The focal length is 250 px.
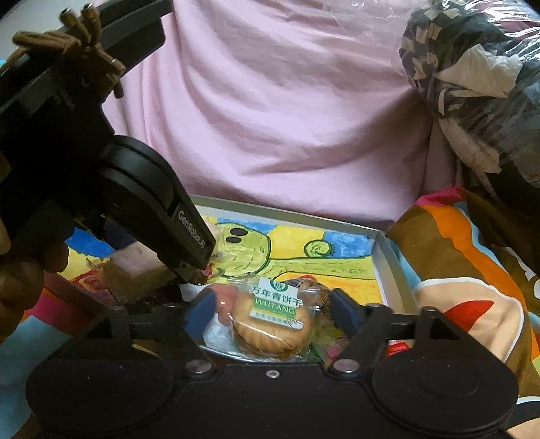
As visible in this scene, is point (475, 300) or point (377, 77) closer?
point (475, 300)

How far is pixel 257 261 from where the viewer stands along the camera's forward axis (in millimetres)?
278

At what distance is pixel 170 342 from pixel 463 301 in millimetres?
208

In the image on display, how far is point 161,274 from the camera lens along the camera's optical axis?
170 millimetres

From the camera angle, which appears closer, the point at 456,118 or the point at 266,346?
the point at 266,346

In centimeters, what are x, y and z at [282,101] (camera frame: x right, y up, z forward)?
(1.8, 24.0, 41.9)

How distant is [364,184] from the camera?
41.0cm

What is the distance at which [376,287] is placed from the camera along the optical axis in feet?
0.811

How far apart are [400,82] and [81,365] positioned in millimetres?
575

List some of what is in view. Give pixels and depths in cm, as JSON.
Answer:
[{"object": "biscuit", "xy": [273, 321], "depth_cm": 12.1}, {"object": "bar", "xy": [135, 274], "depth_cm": 15.5}]

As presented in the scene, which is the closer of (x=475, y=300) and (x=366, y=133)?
(x=475, y=300)

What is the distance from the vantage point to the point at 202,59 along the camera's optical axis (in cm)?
40.2

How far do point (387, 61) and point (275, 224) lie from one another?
1.366ft

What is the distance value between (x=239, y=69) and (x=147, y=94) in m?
0.189

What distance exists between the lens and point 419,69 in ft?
0.880

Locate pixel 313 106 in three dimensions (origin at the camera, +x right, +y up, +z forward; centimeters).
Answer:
(7.3, 23.3, 41.9)

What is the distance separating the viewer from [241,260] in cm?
27.7

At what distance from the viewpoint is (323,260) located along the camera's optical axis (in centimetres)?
29.4
